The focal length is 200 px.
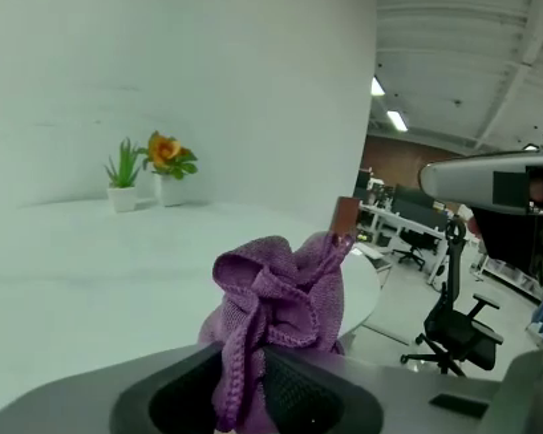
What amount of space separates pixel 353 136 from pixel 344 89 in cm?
31.2

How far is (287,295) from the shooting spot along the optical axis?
10.0 centimetres

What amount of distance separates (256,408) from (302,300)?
0.062m

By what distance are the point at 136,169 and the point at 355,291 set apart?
53.7 centimetres

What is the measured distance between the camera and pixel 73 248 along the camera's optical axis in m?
0.179

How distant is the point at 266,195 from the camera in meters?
0.832

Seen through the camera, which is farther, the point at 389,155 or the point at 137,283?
the point at 389,155

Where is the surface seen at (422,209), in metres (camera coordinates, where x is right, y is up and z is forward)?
(2.187, 0.166, 2.651)

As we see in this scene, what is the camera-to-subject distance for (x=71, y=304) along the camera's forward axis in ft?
0.351

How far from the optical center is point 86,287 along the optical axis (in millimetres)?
131

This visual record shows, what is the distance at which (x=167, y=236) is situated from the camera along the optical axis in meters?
0.263

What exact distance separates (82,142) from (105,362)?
1.613ft

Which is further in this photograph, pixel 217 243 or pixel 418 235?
pixel 418 235

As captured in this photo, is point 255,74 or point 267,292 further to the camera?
point 255,74

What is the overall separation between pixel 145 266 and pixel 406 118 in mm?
5361

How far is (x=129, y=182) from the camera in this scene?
321 millimetres

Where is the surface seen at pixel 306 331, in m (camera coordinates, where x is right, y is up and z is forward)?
(0.020, -0.060, 0.097)

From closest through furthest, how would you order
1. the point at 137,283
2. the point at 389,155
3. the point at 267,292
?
the point at 267,292 → the point at 137,283 → the point at 389,155

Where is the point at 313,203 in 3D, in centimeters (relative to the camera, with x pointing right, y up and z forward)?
(23.6, 7.5, 113.1)

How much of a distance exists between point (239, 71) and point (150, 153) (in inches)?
17.89

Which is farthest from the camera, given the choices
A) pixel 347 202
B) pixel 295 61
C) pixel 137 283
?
pixel 347 202

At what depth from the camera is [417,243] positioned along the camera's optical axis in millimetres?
2993

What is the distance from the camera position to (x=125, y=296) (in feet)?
0.450
